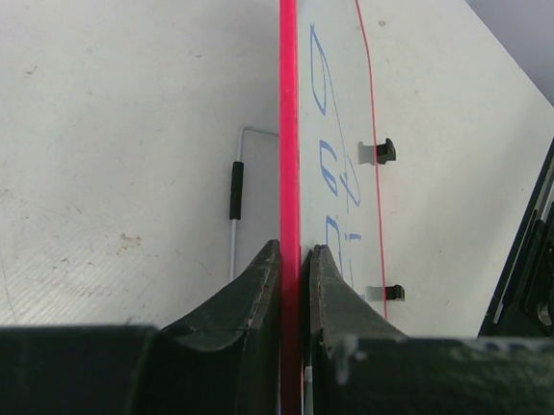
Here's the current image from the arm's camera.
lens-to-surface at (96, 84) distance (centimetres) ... 35.7
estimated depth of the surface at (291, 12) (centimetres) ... 14.7
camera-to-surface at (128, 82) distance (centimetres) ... 36.8
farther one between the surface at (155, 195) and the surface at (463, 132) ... surface at (463, 132)
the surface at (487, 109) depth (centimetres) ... 56.5
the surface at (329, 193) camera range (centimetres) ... 17.8
